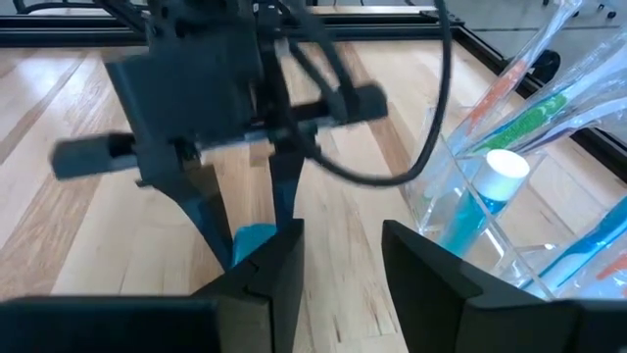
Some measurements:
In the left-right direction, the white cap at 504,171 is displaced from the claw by 9.1 centimeters right.
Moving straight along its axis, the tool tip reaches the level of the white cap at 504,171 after 6.4 centimeters.
